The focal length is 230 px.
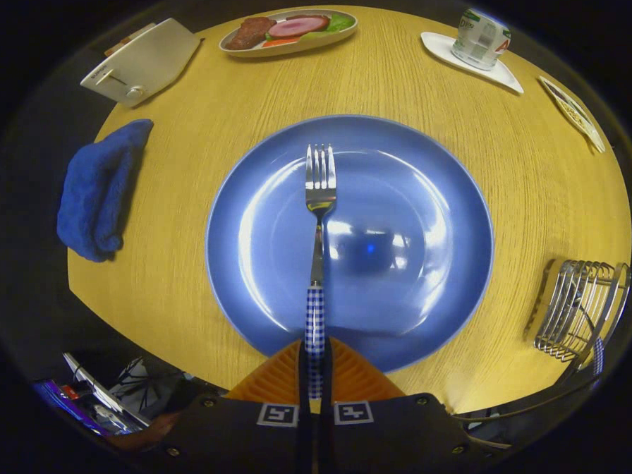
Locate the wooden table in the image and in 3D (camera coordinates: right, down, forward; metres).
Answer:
(177, 271), at (-0.133, 0.036, 0.191)

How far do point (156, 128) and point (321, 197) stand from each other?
0.882 ft

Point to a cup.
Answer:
(481, 37)

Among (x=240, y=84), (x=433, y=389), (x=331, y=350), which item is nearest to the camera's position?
(x=331, y=350)

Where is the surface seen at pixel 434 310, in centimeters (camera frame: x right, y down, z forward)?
(8.7, 6.0, 14.6)

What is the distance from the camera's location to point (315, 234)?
0.524 feet

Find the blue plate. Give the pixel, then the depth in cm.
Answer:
(424, 201), 15.6 cm

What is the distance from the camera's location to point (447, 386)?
0.469 feet

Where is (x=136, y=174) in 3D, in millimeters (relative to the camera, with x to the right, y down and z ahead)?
(-225, -96, 216)

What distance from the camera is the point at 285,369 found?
9.6 cm

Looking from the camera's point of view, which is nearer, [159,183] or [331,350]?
[331,350]

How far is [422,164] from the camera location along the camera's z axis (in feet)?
0.509

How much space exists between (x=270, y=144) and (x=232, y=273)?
0.373ft

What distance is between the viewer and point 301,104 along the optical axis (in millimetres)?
188

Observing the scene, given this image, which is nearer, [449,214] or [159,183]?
[449,214]

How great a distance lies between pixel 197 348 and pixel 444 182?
279mm

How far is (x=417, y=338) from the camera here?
14.0cm

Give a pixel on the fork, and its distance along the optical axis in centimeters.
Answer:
(319, 201), 16.3 centimeters

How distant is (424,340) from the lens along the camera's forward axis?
5.37 inches

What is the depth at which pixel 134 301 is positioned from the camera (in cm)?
20.1

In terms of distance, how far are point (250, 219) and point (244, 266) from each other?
0.043 meters

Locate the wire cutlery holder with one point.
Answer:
(579, 307)
